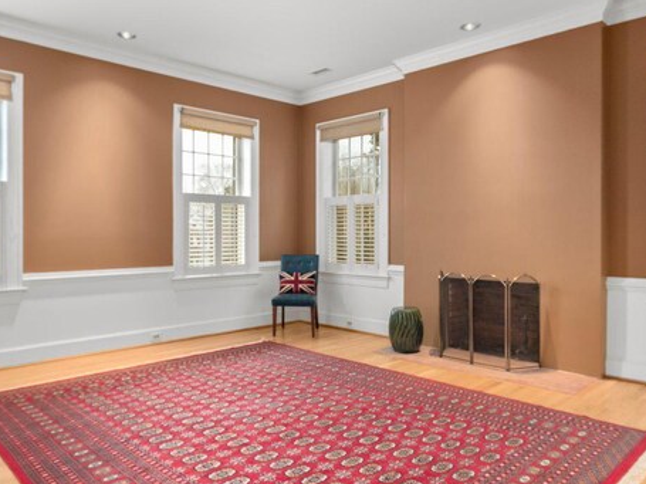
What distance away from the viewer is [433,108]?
18.0 feet

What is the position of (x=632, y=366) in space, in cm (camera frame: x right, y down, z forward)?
(254, 102, 407)

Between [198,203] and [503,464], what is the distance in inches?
186

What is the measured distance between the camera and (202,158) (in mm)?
6480

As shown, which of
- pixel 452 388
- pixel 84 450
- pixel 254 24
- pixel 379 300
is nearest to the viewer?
pixel 84 450

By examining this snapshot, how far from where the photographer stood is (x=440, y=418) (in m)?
3.32

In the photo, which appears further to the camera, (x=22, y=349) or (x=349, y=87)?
(x=349, y=87)

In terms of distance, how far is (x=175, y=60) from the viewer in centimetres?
608

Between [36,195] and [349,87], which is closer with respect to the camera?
[36,195]

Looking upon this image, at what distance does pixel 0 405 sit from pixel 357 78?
4865mm

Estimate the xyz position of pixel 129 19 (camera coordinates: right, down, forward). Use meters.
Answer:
(-1.67, -1.94, 4.98)

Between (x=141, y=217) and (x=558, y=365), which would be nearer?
(x=558, y=365)

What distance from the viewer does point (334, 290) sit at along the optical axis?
683 centimetres

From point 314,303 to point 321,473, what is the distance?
365 centimetres

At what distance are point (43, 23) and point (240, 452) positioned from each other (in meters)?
4.34

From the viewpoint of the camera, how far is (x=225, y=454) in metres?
2.87

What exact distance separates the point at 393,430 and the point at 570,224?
2436 millimetres

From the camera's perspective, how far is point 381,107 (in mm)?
6280

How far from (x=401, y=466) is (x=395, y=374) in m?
1.81

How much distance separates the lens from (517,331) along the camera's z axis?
4.62m

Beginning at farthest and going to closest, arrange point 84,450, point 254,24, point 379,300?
point 379,300, point 254,24, point 84,450

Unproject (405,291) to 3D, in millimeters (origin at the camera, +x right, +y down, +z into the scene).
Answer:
(907, 547, 5728)

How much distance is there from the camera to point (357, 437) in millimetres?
3036
